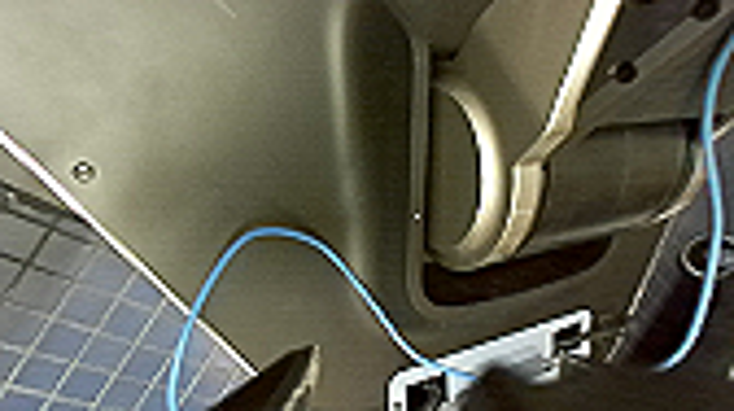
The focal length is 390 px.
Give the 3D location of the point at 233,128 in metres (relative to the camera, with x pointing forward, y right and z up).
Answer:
(0.222, -0.073, 0.049)

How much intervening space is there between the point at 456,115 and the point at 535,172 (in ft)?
0.165

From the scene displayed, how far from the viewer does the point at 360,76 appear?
23.7cm

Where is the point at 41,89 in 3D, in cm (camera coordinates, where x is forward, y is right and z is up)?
(18.4, -15.2, 6.0)

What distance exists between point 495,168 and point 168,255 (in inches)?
7.14

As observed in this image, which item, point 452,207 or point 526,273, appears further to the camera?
point 526,273

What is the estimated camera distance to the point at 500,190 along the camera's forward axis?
197 millimetres

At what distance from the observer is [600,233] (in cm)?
24.8

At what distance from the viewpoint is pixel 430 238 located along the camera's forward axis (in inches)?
9.80

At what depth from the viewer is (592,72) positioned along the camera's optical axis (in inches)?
6.54

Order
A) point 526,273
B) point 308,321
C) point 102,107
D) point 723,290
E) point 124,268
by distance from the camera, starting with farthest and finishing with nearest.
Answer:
1. point 723,290
2. point 124,268
3. point 526,273
4. point 308,321
5. point 102,107

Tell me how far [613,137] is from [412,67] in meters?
0.115

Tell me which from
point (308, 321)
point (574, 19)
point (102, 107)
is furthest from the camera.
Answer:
point (308, 321)

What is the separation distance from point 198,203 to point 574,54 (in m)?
0.199

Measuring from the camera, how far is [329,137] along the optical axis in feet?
0.802

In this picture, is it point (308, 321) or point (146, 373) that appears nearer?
point (308, 321)

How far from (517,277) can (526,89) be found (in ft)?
0.590

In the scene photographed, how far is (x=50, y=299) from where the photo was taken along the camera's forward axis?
0.478m

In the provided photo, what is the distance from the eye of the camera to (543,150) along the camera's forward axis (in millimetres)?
187

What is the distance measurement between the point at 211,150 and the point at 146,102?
0.039 m

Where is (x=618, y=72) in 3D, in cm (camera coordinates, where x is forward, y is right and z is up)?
(16.1, 10.6, 6.0)

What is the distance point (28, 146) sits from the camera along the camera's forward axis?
0.185 m

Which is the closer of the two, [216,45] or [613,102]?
[613,102]
